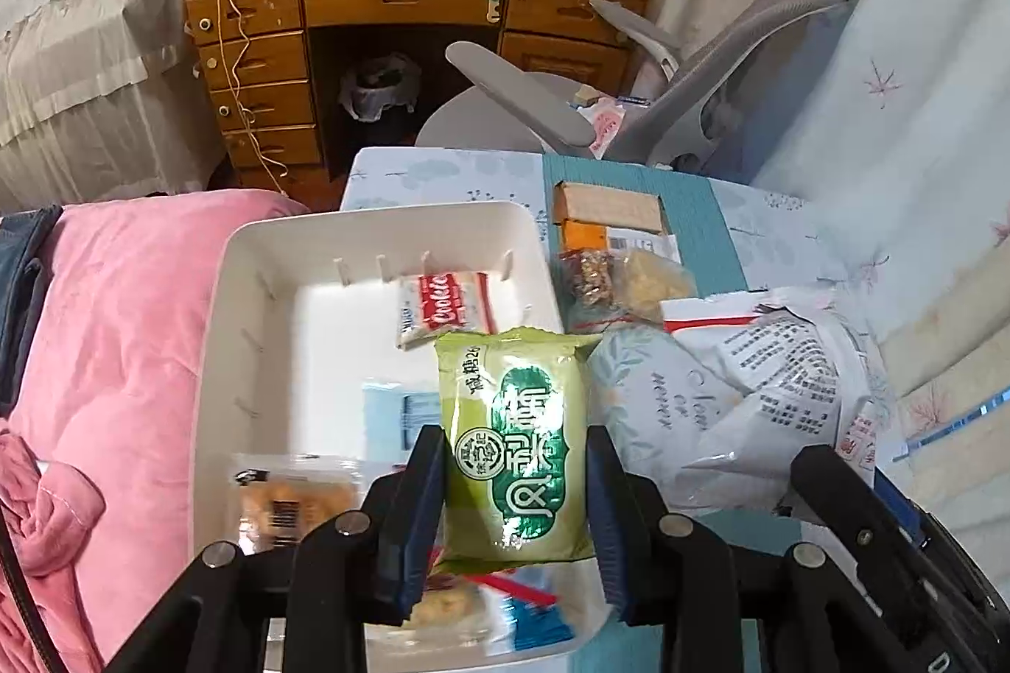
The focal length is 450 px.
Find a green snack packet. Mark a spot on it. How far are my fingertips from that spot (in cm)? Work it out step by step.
Where the fingertips would meet: at (507, 443), depth ≈ 13.1 cm
Green snack packet: at (514, 449), depth ≈ 11.1 cm
Forward = object depth - fingertip depth = 11.1 - 13.1 = -2.0 cm
Right of the fingertips ≈ 0.2 cm
Down from the fingertips ≈ -0.4 cm
Total distance = √(forward² + right² + down²) = √((-2.0)² + 0.2² + (-0.4)²) = 2.0 cm
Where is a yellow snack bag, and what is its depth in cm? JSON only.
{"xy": [650, 283], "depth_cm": 38.2}
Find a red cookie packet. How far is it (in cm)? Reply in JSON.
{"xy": [448, 302], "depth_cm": 37.3}
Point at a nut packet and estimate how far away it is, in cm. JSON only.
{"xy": [591, 280], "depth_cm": 38.8}
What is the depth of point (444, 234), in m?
0.360
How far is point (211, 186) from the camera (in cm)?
122.4
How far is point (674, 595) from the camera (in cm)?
6.2
